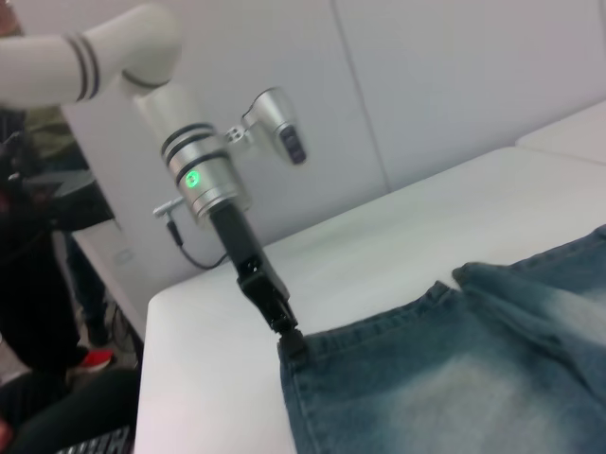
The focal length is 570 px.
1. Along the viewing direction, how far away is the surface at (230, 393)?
53.0 cm.
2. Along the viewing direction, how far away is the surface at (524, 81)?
89.4 cm.
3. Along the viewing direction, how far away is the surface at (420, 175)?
90.9 cm.
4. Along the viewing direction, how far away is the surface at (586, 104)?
93.1 cm.
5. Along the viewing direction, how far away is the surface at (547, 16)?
86.5 cm.
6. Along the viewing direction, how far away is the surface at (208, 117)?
80.4 cm.
